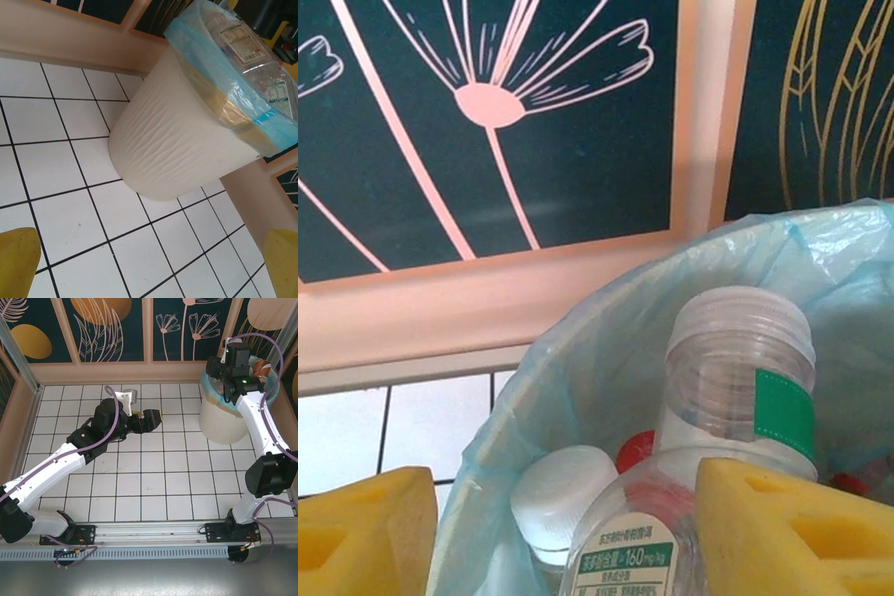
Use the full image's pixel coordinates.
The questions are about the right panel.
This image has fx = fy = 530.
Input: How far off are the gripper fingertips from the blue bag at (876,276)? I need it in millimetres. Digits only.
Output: 143
